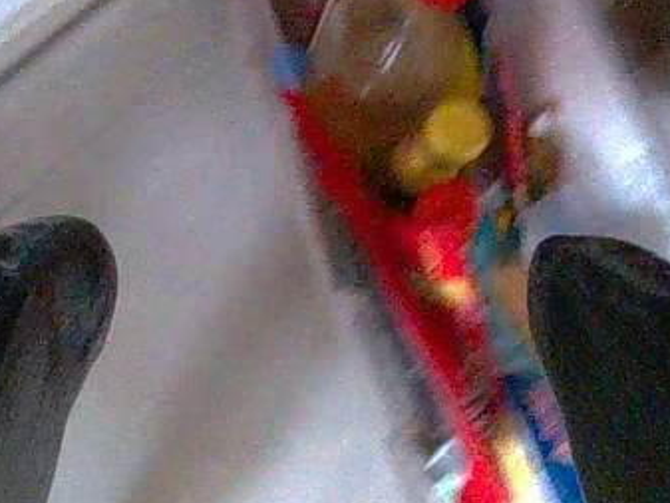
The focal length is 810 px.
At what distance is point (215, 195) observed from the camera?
0.594 m

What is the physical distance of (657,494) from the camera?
8.1 cm

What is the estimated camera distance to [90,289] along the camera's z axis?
3.70 inches

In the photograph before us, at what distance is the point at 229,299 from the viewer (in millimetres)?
579

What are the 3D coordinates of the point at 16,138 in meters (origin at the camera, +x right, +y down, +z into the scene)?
(-0.253, -0.089, 0.614)

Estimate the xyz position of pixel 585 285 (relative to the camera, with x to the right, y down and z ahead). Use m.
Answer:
(0.027, 0.004, 0.091)

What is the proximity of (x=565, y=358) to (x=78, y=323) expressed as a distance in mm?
57

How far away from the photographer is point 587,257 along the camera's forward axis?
9.4 centimetres

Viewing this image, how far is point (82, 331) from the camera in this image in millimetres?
94

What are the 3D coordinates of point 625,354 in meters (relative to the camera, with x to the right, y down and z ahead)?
(0.029, 0.010, 0.083)

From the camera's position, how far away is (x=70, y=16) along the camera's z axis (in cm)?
66.6

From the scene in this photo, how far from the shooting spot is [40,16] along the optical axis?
669 millimetres

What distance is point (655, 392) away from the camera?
3.10 inches

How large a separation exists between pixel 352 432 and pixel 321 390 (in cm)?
3.5
